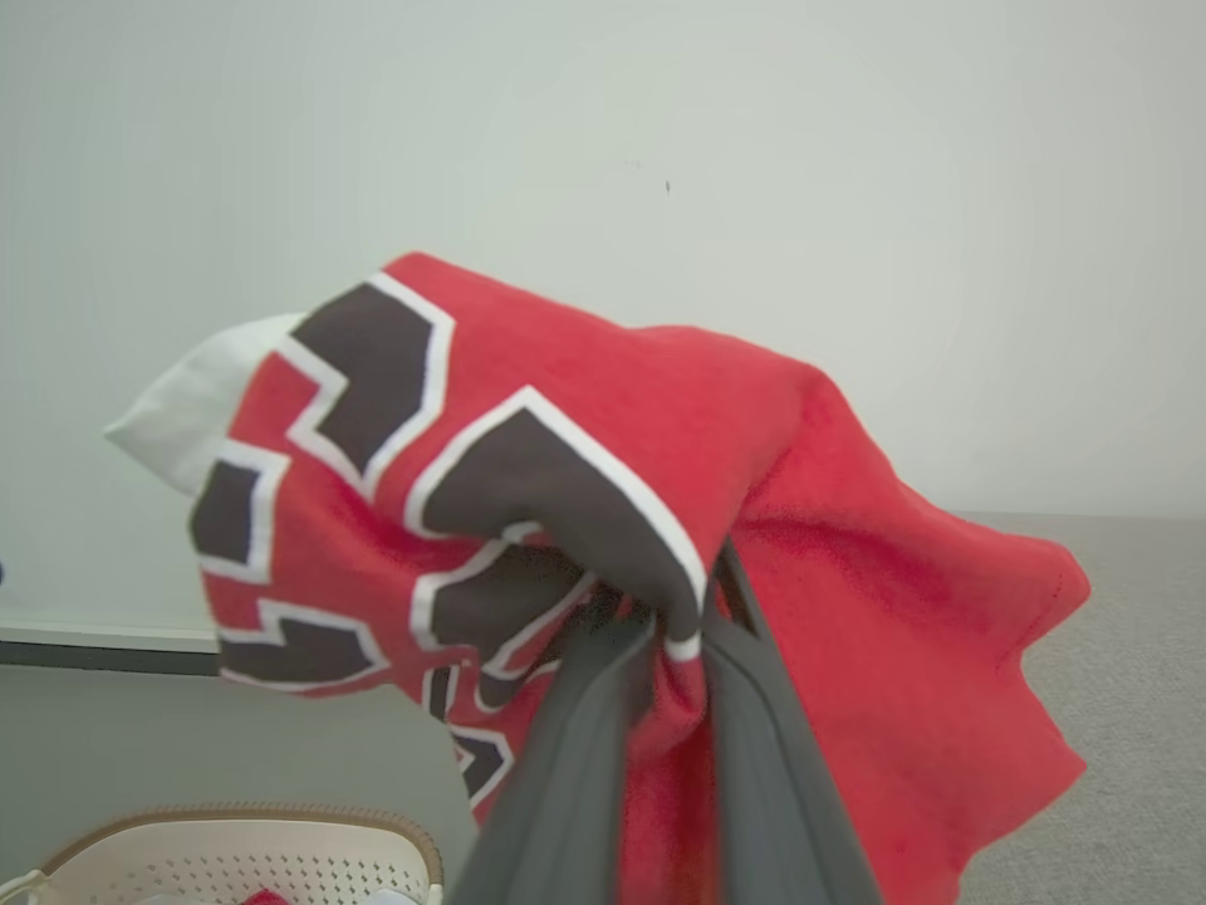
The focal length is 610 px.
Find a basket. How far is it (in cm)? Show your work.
Pixel: (212, 852)
Endpoints: (57, 854), (439, 854)
Span in the image = 439 - 57 = 382 px
Actual span ~ 28.1 cm
Depth = focal length * actual span / span in the image = 610 * 28.1 / 382 = 44.9 cm
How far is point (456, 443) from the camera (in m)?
0.080
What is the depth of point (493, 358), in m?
0.085
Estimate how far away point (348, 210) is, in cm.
54.6
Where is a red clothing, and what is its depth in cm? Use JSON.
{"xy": [491, 448], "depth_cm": 8.0}
